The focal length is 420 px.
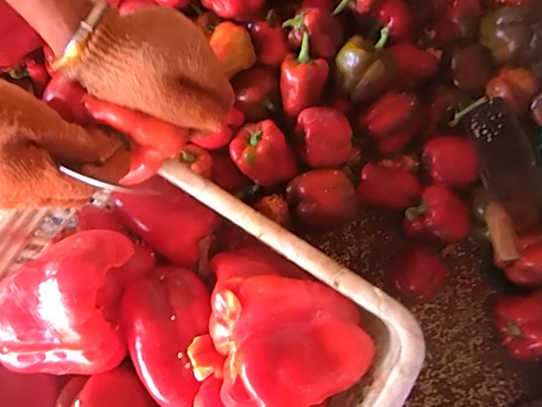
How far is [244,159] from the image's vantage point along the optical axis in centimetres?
65.7

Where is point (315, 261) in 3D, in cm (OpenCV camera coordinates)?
(3.4, 4.4, 32.8)

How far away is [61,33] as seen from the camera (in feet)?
0.92

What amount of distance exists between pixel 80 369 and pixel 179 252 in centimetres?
13.4

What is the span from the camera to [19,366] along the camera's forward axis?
36.6 centimetres

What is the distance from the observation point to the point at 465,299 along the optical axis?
2.307ft

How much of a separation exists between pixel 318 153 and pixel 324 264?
1.212 feet

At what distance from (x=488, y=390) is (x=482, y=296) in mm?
142

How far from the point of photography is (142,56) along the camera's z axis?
29.2 cm

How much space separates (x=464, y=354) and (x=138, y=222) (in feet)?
1.82

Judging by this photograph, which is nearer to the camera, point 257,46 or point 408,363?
point 408,363

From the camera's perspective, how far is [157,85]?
295 millimetres

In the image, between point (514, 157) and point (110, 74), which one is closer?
point (110, 74)

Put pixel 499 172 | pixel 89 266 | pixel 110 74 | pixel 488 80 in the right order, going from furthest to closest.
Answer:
pixel 488 80 > pixel 499 172 > pixel 89 266 > pixel 110 74

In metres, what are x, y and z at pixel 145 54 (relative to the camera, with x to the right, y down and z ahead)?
(-0.088, -0.103, 0.292)

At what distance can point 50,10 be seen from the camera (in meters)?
0.27

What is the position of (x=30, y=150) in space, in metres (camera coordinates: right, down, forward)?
(-0.160, -0.035, 0.277)

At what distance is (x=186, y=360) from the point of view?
1.239ft

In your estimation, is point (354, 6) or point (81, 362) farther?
point (354, 6)

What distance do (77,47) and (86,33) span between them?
0.01m

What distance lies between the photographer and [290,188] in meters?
0.69

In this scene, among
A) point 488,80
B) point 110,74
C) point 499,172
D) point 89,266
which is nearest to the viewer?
point 110,74

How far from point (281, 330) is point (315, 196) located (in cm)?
34.6
